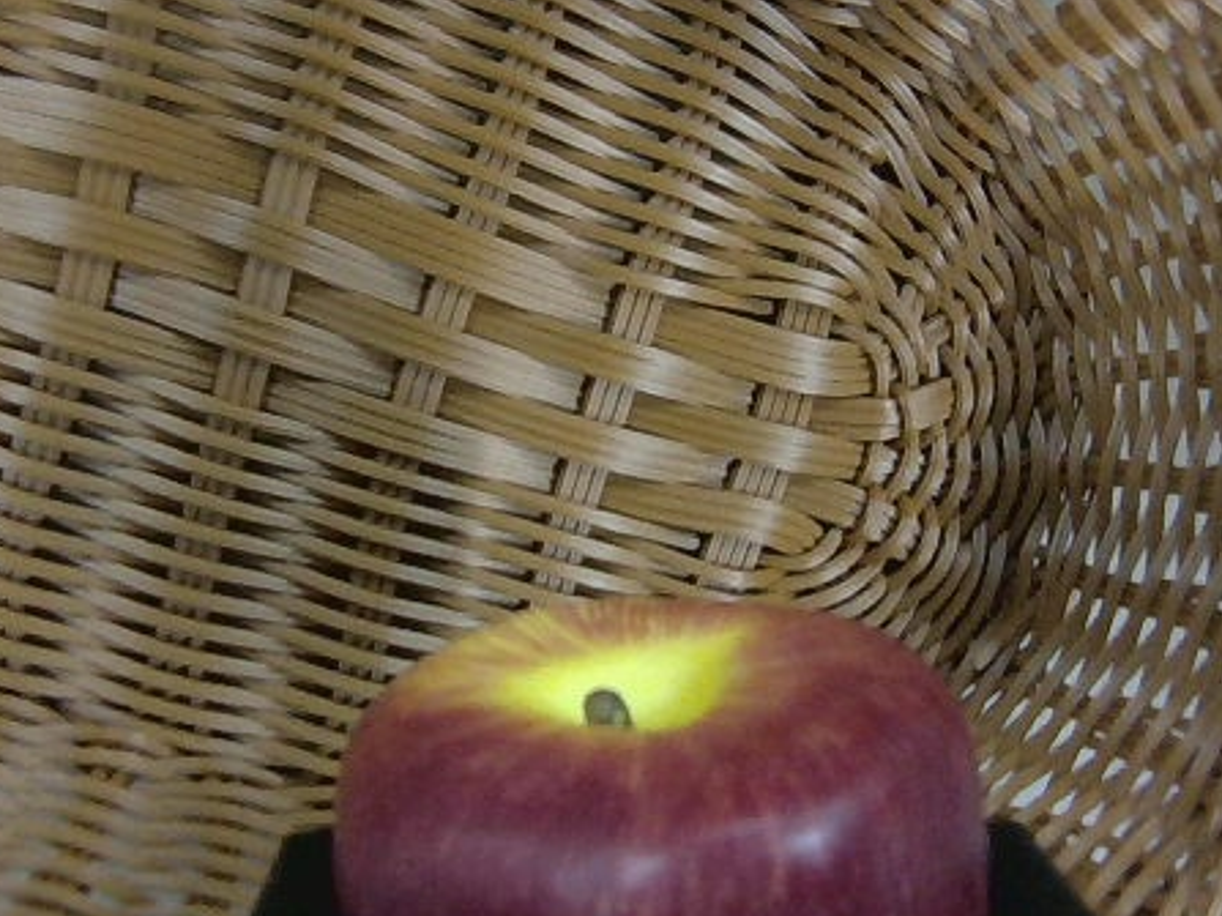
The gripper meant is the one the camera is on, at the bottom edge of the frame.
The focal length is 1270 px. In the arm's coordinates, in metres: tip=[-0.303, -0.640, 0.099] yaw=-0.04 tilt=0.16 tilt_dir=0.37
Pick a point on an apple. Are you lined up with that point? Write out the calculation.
Apple: at (662, 838)
Where the gripper would land: (548, 696)
Gap right in the picture ~ -0.009 m, ignoring height (the point only appears right of the landing spot because of the viewpoint)
Gap up in the picture ~ 0.024 m, ignoring height (the point only appears below the landing spot because of the viewpoint)
Picture right, in the arm's axes = (cos(yaw), sin(yaw)) = (cos(-0.04), sin(-0.04)) = (0.999, -0.040)
Picture up, in the arm's axes = (-sin(yaw), cos(yaw)) = (0.040, 0.999)
Move = gap right * picture right + gap up * picture up = -0.009 * (0.999, -0.040) + 0.024 * (0.040, 0.999) = (-0.008, 0.024) m
Target = tip + move = (-0.303, -0.640) + (-0.008, 0.024) = (-0.311, -0.616) m
Length of the move = sqrt((-0.008)**2 + 0.024**2) = 0.025 m
Lined up (within 0.02 m)? 0.025 >= 0.02, so no
